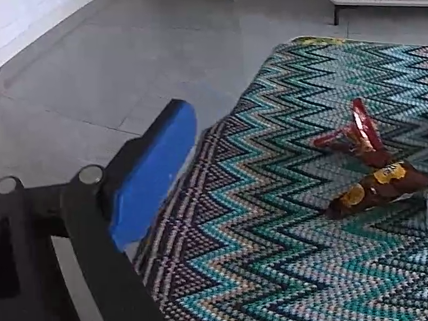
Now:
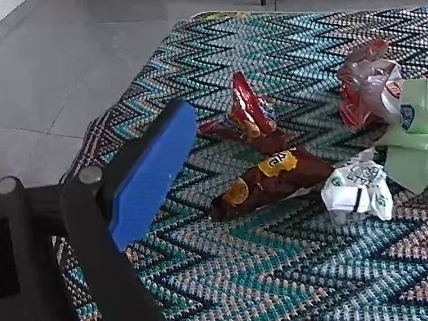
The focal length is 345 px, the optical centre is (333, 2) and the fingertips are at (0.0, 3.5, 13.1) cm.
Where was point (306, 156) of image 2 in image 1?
[411, 168]
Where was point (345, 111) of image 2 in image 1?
out of view
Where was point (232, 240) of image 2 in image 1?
[344, 234]
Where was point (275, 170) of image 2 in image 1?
[387, 178]
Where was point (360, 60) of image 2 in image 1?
out of view
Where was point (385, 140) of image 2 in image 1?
out of view
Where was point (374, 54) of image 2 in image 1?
out of view
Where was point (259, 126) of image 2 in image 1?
[372, 143]
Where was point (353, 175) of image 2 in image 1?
out of view
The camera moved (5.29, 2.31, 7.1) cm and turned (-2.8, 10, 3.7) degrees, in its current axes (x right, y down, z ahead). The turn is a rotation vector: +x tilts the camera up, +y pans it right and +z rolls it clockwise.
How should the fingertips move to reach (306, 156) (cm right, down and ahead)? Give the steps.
Match in image 1: (411, 168)
Lens distortion: too large to triangulate
Estimated depth: about 25.2 cm
Right of the camera: about -2.1 cm
Down from the camera: about 12.1 cm
From the fingertips = (right, down, depth) - fingertips = (-2.1, 12.1, 25.2) - (0.0, 3.5, 13.1) = (-2.1, 8.6, 12.1) cm
Would closing now pinch that exact spot? no
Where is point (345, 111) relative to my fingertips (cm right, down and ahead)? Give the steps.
Match in image 1: out of view, so can't triangulate
Estimated depth: about 33.0 cm
Right of the camera: about 1.2 cm
Down from the camera: about 10.8 cm
From the fingertips = (right, down, depth) - fingertips = (1.2, 10.8, 33.0) - (0.0, 3.5, 13.1) = (1.2, 7.3, 19.9) cm
Would closing now pinch that exact spot? no
